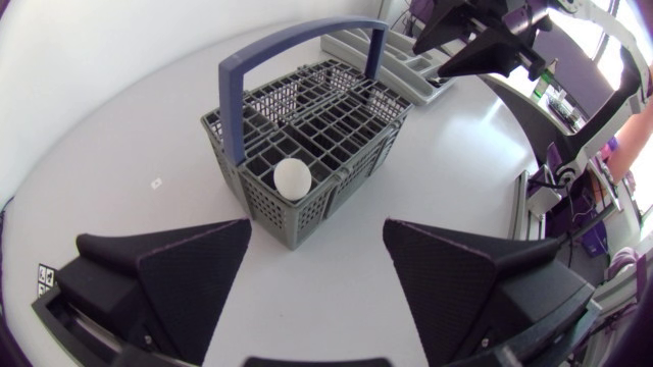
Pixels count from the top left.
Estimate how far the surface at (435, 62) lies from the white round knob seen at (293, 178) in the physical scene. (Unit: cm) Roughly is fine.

roughly 65cm

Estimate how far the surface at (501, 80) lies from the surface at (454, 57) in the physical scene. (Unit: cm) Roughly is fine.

roughly 104cm

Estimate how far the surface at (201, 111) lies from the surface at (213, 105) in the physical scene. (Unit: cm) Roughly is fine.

roughly 3cm

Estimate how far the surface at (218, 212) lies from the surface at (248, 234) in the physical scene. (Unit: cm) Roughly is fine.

roughly 21cm

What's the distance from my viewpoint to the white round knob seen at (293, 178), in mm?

Maybe 169mm.

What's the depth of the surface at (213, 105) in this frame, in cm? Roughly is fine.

The surface at (213, 105) sits about 41cm away.

